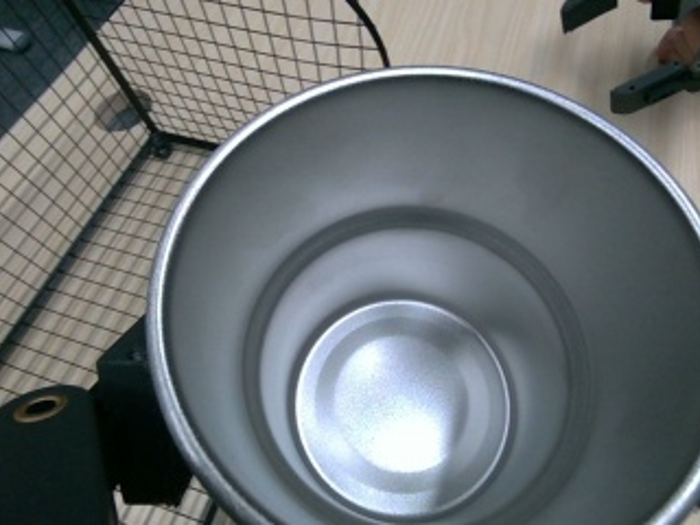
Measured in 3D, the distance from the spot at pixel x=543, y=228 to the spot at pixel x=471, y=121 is 0.023 metres.
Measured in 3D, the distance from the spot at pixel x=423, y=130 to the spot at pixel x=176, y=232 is 0.043 metres.
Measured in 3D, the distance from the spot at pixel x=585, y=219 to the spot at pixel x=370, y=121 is 0.039 metres.
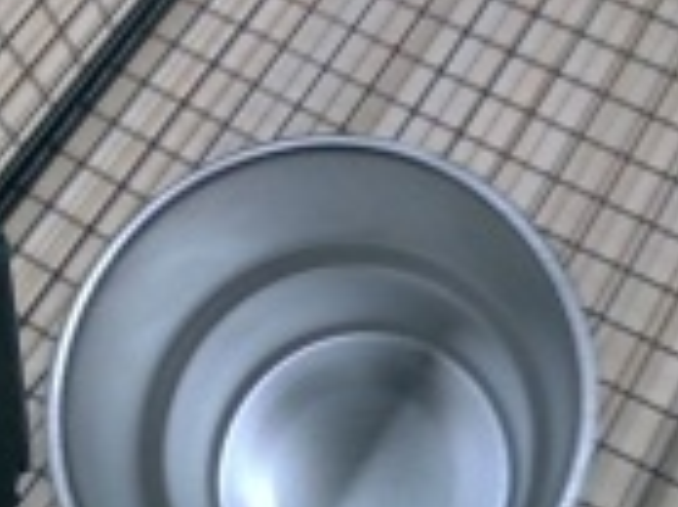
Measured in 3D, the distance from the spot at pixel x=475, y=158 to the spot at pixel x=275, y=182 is 0.101 metres.
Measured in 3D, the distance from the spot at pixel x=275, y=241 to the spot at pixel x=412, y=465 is 0.073 metres.
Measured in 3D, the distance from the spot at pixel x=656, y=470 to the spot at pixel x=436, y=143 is 0.094 metres.
